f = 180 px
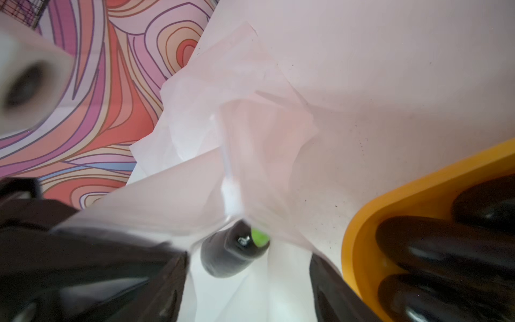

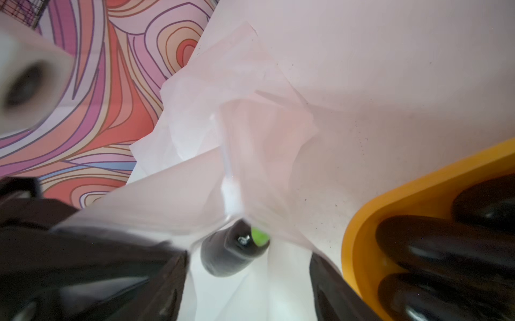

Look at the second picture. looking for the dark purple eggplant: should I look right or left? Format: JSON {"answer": "right"}
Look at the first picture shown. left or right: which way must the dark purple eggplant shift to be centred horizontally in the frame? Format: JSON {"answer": "left"}
